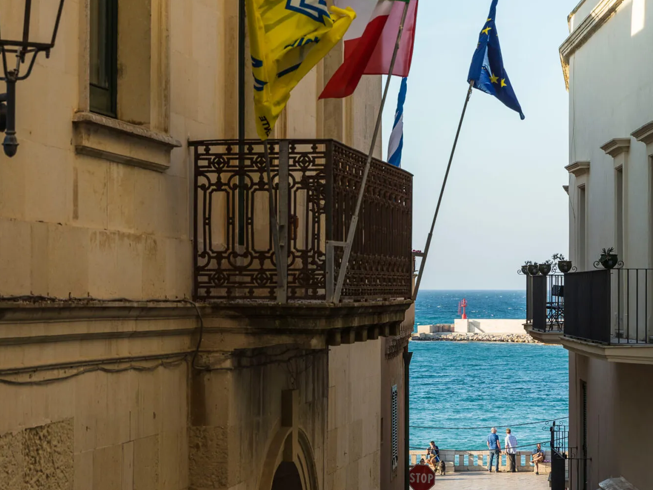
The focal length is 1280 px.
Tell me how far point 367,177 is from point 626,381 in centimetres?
1064

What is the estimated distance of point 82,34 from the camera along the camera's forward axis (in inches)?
315

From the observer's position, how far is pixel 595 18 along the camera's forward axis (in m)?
22.7

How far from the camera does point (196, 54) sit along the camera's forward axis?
10192 millimetres

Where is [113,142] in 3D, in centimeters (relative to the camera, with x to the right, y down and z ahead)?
(-140, -67, 838)

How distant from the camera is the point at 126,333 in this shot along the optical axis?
8.63 m

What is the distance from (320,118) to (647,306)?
594 cm

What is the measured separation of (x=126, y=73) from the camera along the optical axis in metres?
9.11

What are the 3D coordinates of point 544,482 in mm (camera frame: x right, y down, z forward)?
(7317, 7969, 43146)

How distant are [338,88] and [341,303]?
1.85m

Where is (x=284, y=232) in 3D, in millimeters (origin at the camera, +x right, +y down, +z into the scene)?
(-324, -97, 9840)

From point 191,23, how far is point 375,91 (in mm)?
11249

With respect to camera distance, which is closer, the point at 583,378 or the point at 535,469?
the point at 583,378

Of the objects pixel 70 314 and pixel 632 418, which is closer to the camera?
pixel 70 314

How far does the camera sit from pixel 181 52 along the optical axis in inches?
387

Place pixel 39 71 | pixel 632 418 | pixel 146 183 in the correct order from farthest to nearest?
1. pixel 632 418
2. pixel 146 183
3. pixel 39 71

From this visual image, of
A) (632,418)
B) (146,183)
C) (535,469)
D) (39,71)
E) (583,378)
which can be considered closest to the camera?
(39,71)

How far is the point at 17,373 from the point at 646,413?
13.2m

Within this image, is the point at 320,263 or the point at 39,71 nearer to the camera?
the point at 39,71

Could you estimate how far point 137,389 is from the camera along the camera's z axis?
8878 mm

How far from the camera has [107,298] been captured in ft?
27.3

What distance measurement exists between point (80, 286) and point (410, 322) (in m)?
24.0

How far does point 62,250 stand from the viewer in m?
7.64
